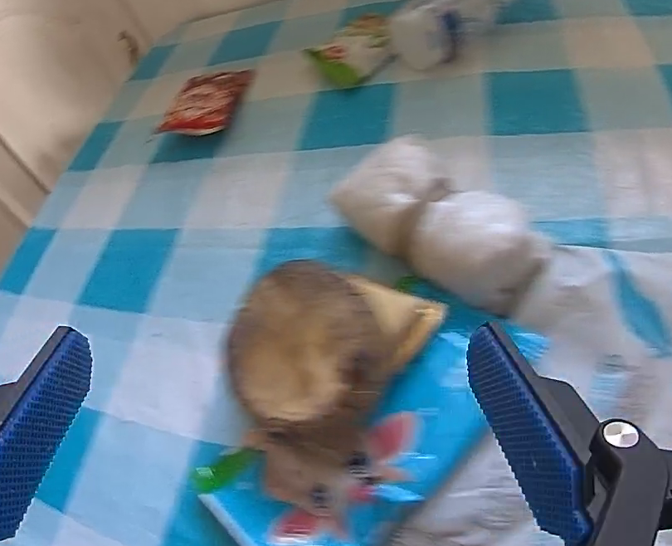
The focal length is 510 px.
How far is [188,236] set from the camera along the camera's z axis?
10.97 inches

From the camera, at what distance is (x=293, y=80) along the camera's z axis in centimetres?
33.7

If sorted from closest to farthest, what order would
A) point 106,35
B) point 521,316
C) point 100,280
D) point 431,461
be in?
point 431,461
point 521,316
point 100,280
point 106,35

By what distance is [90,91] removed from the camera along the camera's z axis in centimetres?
58.9

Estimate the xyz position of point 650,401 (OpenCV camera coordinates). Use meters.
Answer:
(0.106, 0.047, 0.146)

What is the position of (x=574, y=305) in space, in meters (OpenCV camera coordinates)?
(0.086, 0.014, 0.171)

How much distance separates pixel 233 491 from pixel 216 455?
1.00 inches

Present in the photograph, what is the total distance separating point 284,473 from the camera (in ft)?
0.571

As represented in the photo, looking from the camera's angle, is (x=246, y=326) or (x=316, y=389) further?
(x=246, y=326)

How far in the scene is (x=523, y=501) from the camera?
14.5cm

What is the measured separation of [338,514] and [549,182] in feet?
0.566

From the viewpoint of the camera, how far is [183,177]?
0.310 metres

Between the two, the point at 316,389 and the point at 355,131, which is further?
the point at 355,131

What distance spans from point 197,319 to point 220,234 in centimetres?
5.3

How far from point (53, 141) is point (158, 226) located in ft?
1.840

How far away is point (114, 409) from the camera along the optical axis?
0.737 ft

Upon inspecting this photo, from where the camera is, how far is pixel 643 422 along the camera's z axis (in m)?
0.143

